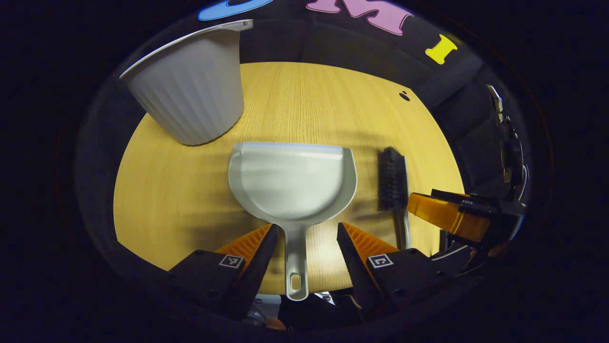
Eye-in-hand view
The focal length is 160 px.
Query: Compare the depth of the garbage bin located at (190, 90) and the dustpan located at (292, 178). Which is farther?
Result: the dustpan
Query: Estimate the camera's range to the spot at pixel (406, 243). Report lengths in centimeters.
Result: 18.7 cm
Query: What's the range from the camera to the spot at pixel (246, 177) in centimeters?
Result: 20.8 cm
